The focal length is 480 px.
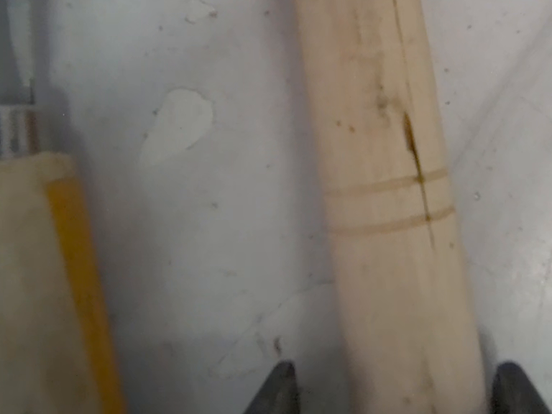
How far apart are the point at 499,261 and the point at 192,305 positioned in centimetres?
6.4

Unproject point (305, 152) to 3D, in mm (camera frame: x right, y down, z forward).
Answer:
(6, -11, 102)

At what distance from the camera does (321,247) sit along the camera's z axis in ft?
0.343

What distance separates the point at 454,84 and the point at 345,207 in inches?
1.38

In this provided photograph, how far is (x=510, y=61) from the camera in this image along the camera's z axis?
3.54 inches

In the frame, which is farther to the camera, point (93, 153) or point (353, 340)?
point (93, 153)

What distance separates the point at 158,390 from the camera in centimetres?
11.6

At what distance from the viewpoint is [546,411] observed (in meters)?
0.077

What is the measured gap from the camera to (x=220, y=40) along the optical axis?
10.3cm

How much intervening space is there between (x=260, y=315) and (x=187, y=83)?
0.155 feet

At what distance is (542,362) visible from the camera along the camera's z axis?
97mm

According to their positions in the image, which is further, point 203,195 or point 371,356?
point 203,195

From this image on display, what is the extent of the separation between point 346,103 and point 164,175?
1.79 inches

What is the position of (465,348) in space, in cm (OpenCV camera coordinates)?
(3.3, 2.3, 8.3)

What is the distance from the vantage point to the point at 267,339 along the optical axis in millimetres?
110

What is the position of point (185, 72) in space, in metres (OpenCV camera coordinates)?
(-0.018, -0.026, 0.106)

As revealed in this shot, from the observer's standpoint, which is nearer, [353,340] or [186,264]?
[353,340]

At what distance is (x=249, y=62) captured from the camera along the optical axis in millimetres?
102

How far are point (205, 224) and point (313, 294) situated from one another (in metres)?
0.026

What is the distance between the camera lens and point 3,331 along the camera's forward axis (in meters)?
0.098

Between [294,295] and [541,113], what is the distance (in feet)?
0.205
